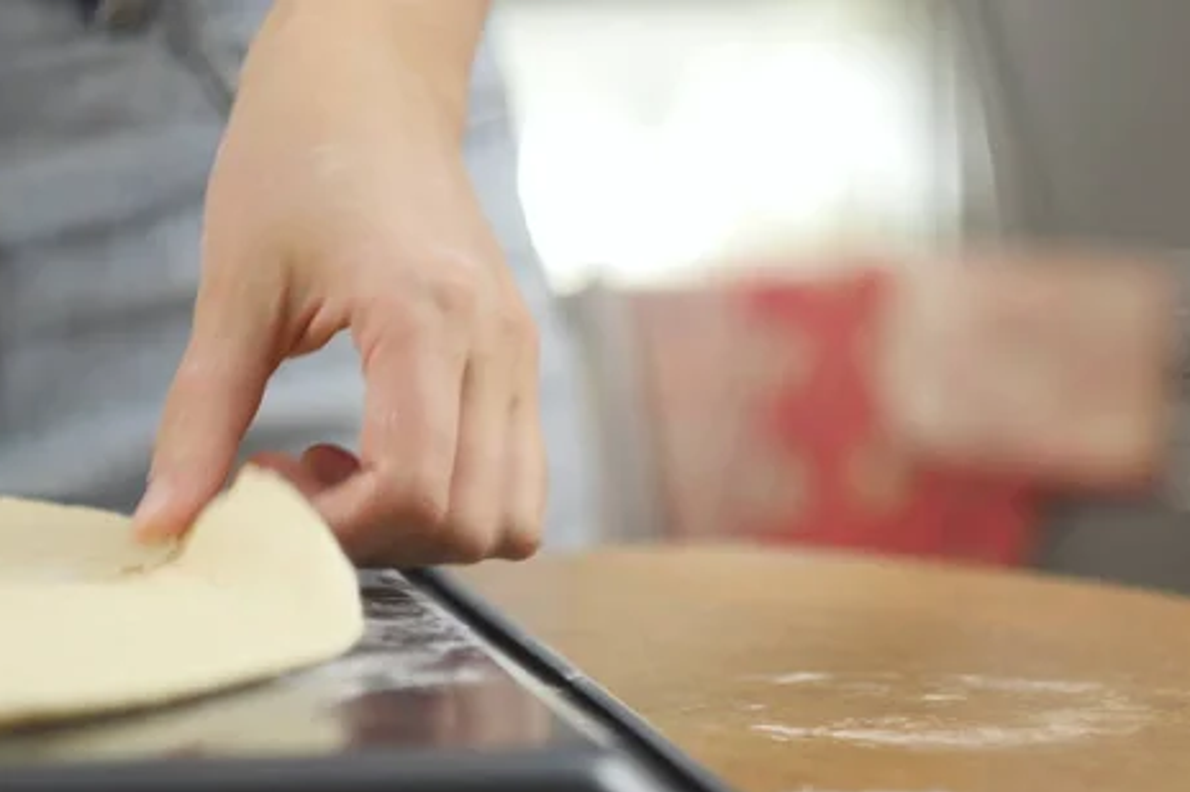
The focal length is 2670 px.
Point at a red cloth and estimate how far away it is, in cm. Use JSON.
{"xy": [806, 426], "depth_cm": 157.7}
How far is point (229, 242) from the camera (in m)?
0.550
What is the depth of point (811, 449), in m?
1.577
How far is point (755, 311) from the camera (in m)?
1.576
